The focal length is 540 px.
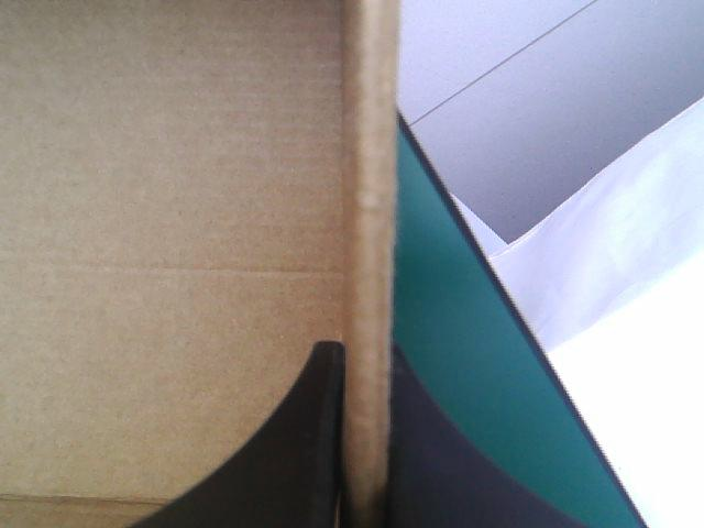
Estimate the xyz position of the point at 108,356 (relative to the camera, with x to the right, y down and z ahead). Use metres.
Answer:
(-0.078, 0.038, 0.177)

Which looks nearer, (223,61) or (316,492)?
(316,492)

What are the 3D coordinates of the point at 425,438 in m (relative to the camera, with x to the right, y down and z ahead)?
(0.011, 0.030, 0.081)

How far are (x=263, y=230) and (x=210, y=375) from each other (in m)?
0.051

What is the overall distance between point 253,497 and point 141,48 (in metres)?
0.135

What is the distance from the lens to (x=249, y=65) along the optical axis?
0.154 meters

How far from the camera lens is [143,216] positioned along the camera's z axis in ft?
0.552

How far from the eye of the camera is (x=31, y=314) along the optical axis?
177 millimetres

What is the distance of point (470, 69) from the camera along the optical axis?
0.592 metres

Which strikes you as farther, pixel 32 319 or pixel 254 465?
pixel 32 319

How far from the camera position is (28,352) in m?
0.179

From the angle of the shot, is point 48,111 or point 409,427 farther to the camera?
point 48,111

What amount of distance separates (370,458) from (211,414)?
0.105 m

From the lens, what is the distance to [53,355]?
7.05 inches

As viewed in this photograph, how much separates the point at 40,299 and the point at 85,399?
3.6 cm

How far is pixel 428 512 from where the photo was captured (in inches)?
2.44

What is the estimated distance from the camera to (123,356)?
17.7 centimetres

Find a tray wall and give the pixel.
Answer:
(371,198)
